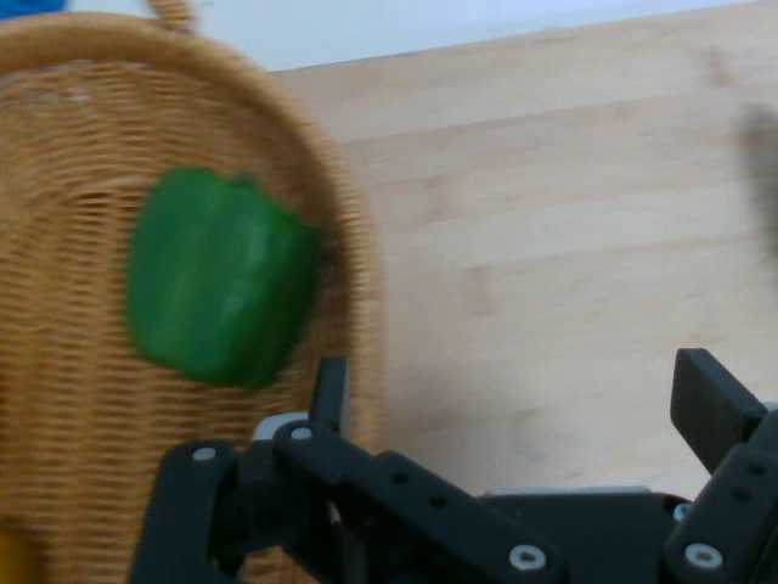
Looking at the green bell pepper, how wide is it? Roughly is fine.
~3 inches.

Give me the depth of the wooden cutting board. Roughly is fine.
~13 inches.

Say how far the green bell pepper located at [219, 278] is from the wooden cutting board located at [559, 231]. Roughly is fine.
~6 inches.

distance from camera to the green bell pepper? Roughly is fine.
~10 inches.

